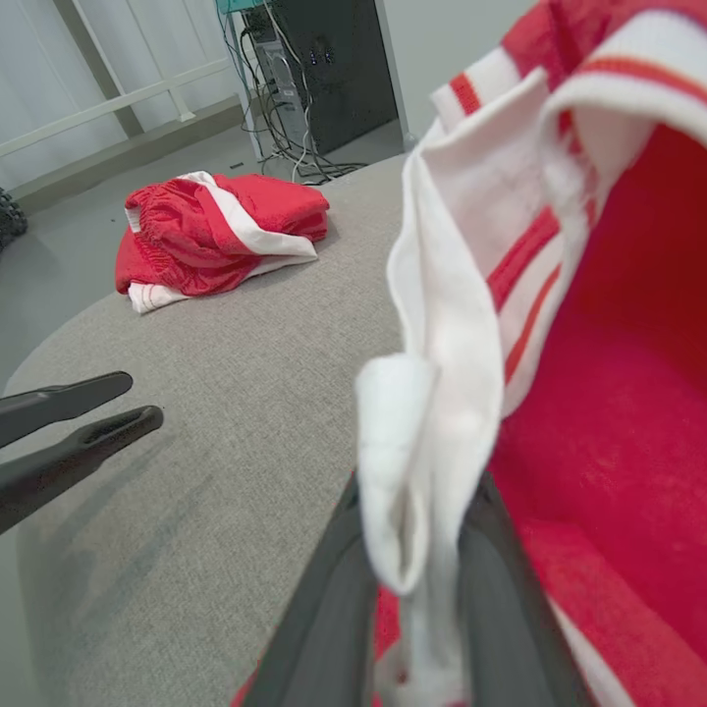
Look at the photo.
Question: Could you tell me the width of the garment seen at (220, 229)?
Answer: Around 9.2 cm

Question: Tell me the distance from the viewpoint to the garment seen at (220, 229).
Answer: Around 31.3 cm

